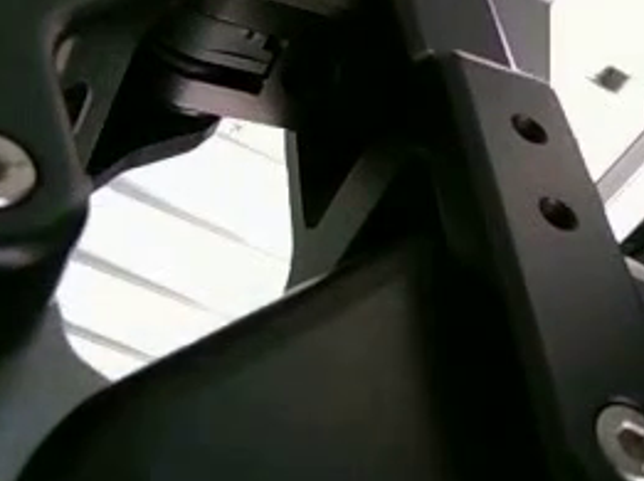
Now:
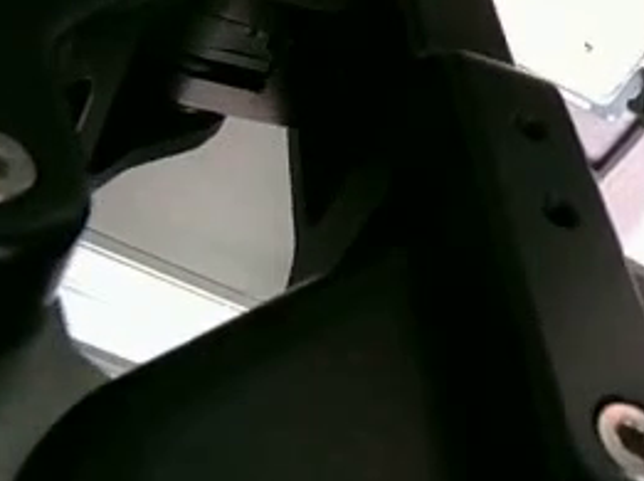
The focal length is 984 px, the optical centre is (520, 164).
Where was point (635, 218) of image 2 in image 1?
out of view
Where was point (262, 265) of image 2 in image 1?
hidden
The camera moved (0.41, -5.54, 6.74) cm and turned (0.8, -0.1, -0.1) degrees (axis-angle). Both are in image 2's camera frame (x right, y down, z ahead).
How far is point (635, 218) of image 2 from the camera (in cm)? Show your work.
Match in image 1: out of view, so can't triangulate
Depth: about 18.7 cm
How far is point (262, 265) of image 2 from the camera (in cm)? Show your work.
Match in image 1: hidden, so can't triangulate
Depth: about 20.0 cm
